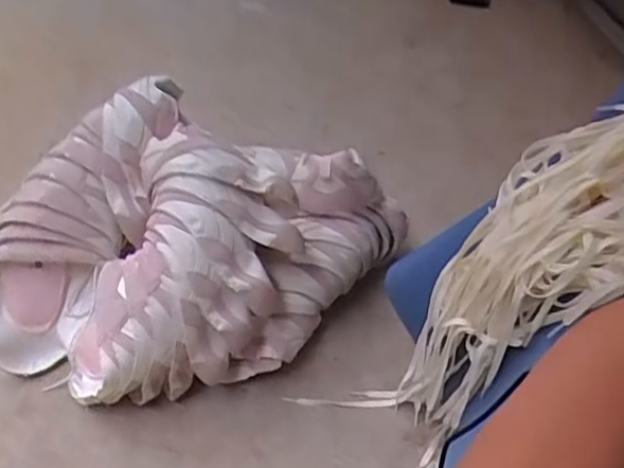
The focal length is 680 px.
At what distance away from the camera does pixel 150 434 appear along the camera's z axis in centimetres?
86.2

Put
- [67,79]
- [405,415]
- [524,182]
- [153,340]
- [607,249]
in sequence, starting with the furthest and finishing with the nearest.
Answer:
[67,79] → [405,415] → [153,340] → [524,182] → [607,249]

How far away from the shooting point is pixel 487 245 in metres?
0.708

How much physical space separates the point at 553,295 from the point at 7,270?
0.699 metres

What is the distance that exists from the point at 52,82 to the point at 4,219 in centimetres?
86.5

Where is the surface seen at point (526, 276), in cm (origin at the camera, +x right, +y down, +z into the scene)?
(20.5, 4.1, 65.8)

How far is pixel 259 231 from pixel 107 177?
0.254 m

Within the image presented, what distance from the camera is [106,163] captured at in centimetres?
94.7

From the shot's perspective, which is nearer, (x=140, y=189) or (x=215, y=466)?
(x=215, y=466)

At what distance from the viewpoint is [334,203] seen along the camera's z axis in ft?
3.313

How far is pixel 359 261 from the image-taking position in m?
1.015

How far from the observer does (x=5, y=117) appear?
5.642 feet

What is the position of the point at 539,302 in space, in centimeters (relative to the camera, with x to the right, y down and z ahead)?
(22.0, 6.6, 66.2)

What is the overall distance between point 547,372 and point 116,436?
69.0 centimetres

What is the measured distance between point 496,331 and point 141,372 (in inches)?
16.40

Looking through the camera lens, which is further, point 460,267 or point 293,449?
point 293,449

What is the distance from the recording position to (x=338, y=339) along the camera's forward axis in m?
0.990

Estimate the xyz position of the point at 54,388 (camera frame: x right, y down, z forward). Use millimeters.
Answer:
(-350, 209, 912)

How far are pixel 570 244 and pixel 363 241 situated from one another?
0.422m

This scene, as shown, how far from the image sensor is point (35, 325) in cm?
92.4

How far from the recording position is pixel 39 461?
839 millimetres

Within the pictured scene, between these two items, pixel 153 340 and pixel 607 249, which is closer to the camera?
pixel 607 249

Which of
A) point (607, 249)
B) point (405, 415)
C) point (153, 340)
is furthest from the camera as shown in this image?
point (405, 415)
